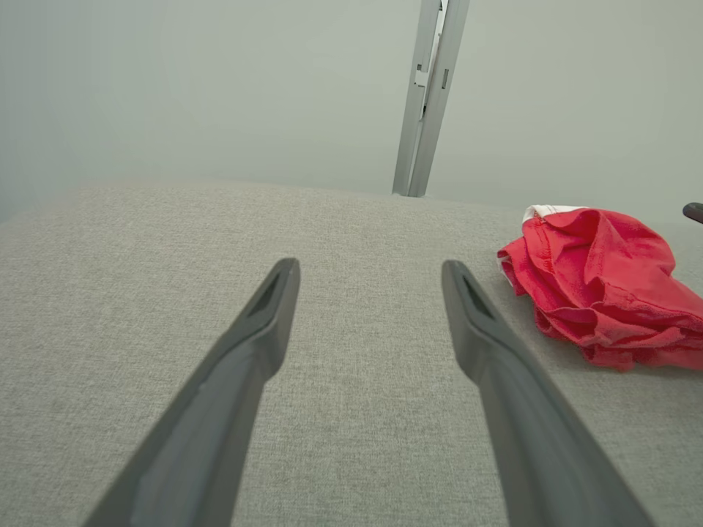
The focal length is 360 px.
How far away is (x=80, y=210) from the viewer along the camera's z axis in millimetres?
383

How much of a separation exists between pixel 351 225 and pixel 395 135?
1.385 feet

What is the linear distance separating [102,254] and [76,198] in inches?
6.22

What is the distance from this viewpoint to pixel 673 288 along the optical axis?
0.768 feet

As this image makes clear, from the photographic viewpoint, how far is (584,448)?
5.7 centimetres

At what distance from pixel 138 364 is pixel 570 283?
0.297 meters

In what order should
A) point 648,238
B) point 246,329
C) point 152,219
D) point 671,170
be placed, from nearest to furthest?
point 246,329
point 648,238
point 152,219
point 671,170

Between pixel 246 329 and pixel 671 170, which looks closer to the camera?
pixel 246 329

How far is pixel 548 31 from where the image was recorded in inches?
24.01

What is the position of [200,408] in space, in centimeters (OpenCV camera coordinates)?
(-2.6, 2.5, 6.3)

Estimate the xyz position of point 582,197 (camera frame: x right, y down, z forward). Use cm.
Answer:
(53.0, -15.2, 79.4)

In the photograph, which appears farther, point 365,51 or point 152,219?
point 365,51

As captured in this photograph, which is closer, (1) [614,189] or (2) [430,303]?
(2) [430,303]

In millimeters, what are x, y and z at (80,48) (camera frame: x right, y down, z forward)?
(-502, -399, 634)

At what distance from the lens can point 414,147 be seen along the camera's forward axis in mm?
740

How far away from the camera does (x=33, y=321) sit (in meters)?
0.247

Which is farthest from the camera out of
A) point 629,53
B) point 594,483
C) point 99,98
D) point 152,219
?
point 99,98

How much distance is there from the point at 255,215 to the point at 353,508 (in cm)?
29.1

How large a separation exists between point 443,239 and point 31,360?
34.6 centimetres

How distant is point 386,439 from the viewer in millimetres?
202

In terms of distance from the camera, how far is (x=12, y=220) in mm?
376

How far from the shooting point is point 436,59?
0.645 meters

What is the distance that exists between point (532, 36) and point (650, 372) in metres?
0.623
